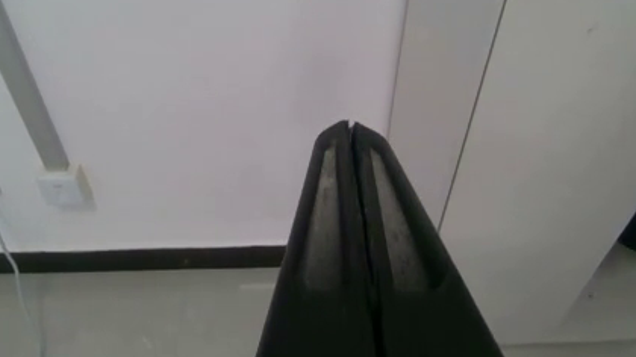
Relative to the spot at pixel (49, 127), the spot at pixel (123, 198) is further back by 0.13 metres.
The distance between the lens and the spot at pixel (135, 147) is 0.82 metres.
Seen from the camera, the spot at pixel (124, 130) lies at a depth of 0.79 metres.
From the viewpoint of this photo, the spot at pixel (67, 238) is 0.97 metres away.
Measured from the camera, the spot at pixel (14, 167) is 0.83 metres away.
